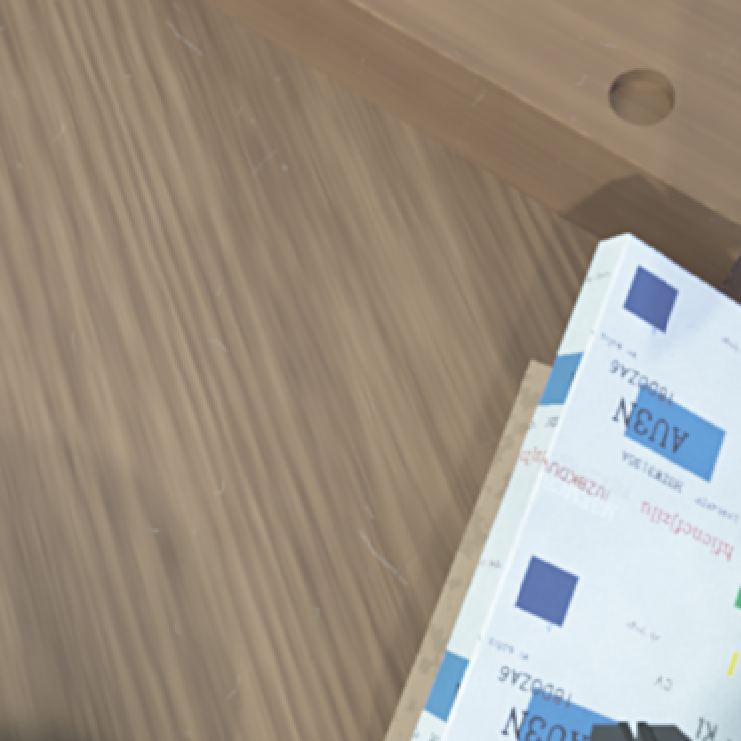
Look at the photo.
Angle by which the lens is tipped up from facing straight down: 18 deg
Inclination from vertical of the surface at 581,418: 59 deg
